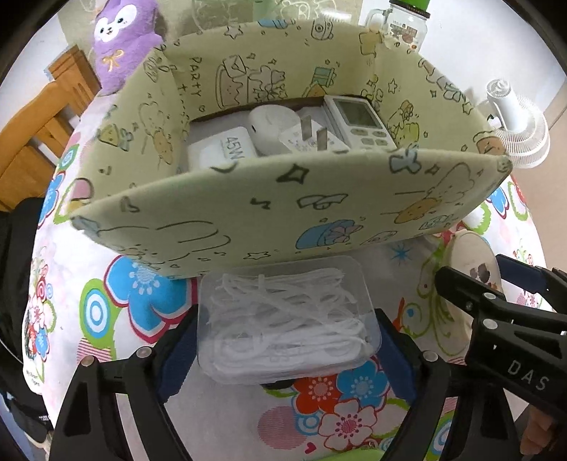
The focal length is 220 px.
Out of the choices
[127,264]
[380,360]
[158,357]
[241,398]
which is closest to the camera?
[158,357]

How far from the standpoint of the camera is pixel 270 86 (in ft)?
0.52

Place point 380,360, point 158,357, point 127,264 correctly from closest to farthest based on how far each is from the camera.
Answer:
point 158,357, point 380,360, point 127,264

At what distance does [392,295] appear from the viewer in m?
0.13

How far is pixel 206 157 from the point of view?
0.427ft

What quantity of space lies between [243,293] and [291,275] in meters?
0.03

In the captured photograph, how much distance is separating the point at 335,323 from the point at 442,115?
0.475 feet

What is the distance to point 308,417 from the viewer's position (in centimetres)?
10.3

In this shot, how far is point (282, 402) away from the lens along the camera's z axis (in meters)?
0.11

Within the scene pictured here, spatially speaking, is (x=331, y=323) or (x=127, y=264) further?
(x=127, y=264)

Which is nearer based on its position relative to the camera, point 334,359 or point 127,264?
point 334,359

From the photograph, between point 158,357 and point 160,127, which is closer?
point 158,357

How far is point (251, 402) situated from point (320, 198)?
128 millimetres

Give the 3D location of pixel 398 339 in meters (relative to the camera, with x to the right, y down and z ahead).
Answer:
(0.050, 0.046, 0.078)

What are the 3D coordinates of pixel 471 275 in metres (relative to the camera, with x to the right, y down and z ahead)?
(0.131, 0.028, 0.110)

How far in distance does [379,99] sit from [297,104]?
0.08 metres

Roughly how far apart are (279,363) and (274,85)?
0.20m

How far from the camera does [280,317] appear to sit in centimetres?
10.1

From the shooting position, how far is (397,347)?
73mm

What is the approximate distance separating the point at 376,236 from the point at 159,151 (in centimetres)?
13.4

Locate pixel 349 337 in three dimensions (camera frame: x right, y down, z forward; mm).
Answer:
(32, 51, 93)

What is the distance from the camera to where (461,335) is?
0.12 metres

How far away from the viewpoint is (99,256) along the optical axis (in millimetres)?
140
